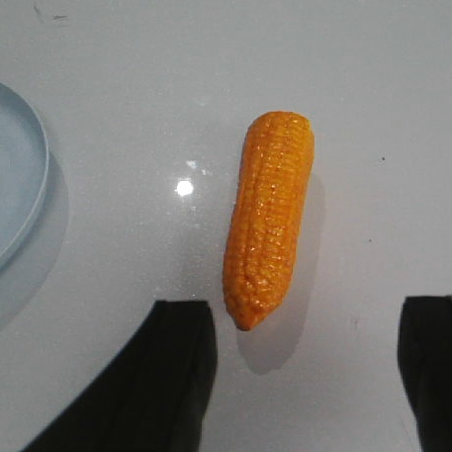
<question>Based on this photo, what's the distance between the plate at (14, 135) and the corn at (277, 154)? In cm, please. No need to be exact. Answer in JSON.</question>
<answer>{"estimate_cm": 19}</answer>
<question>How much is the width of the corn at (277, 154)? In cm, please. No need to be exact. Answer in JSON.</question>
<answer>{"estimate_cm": 4}</answer>
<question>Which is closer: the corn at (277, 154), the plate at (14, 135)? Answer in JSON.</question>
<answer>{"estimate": "corn"}</answer>
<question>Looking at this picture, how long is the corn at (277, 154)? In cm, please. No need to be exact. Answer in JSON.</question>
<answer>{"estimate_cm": 13}</answer>
